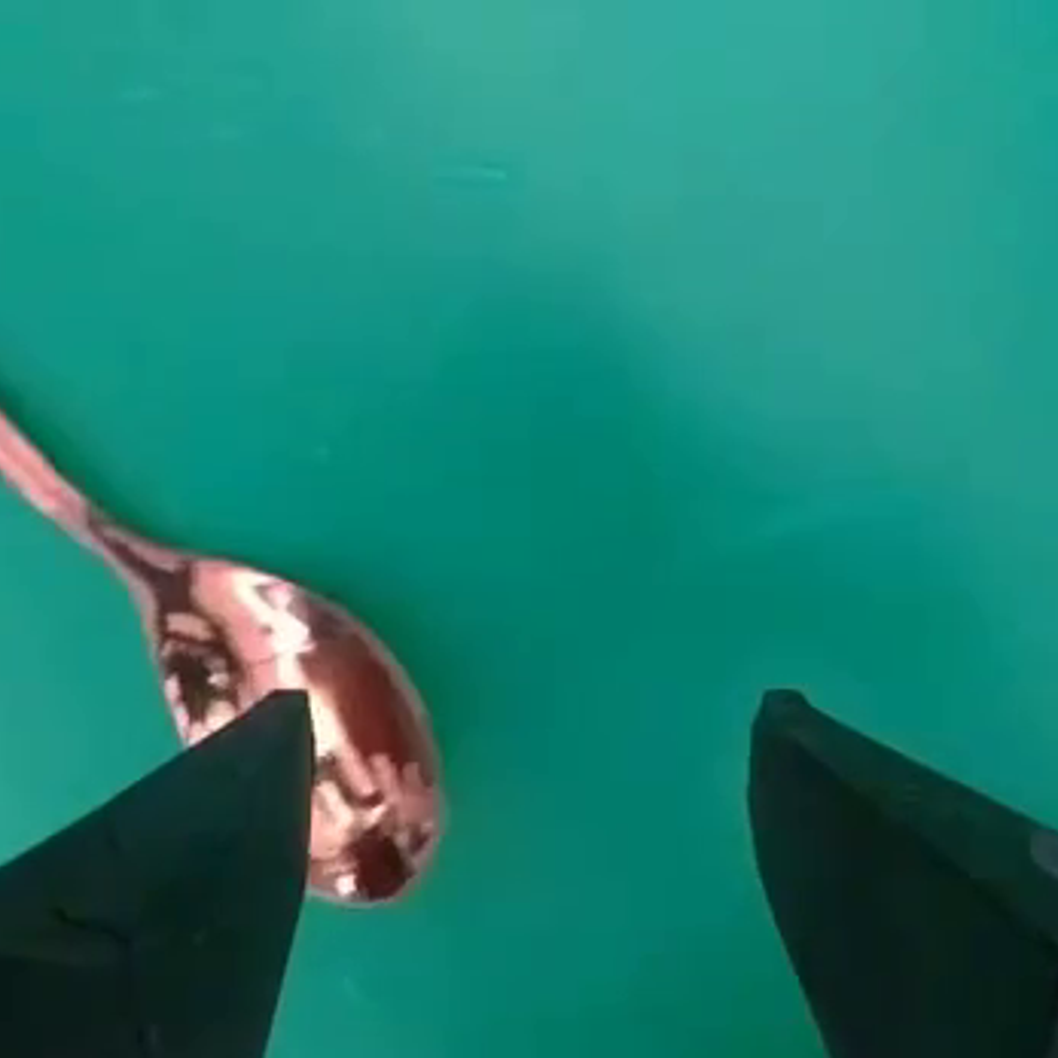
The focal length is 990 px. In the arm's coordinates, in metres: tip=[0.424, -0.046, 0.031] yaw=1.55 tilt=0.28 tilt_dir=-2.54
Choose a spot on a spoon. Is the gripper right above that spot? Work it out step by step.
Spoon: pixel (254, 638)
Going straight down, the gripper lands at: (547, 656)
Error right in the picture ≈ -0.040 m
Error up in the picture ≈ 0.002 m
Picture right, in the arm's axes = (cos(yaw), sin(yaw)) = (cos(1.55), sin(1.55)) = (0.021, 1.000)
Picture up, in the arm's axes = (-sin(yaw), cos(yaw)) = (-1.000, 0.021)
Move = error right * picture right + error up * picture up = -0.040 * (0.021, 1.000) + 0.002 * (-1.000, 0.021) = (-0.003, -0.040) m
New position = tip + move = (0.424, -0.046) + (-0.003, -0.040) = (0.421, -0.086) m
Distance to move = sqrt((-0.003)^2 + (-0.040)^2) = 0.040 m
Lined up (within 0.02 m)? 0.040 >= 0.02, so no
